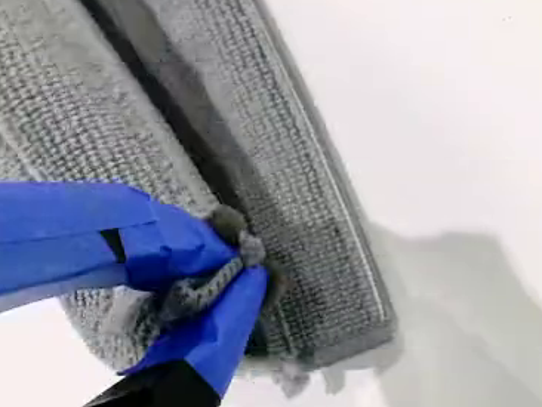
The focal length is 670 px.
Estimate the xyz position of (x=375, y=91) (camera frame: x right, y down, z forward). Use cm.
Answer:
(2.0, -2.2, 12.8)

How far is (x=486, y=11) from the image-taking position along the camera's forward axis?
11.8 cm

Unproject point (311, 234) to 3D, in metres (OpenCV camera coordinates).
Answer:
(0.008, 0.006, 0.138)

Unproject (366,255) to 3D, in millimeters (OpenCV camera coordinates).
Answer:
(20, 11, 137)

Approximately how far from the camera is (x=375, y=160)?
131 millimetres

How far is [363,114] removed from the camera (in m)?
0.130

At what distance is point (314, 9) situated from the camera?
128 millimetres

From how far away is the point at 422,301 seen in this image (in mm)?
138

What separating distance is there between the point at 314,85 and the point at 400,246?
0.121 ft

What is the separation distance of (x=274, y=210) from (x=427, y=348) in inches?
1.74

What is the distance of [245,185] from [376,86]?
3.4cm

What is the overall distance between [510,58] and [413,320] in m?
0.057

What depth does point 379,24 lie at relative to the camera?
0.125 meters

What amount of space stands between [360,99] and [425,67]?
0.014 meters

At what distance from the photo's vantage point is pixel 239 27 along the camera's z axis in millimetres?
131

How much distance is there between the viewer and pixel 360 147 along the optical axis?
13.2cm

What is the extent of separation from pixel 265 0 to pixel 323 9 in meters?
0.012

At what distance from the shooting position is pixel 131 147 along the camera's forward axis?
0.435 feet
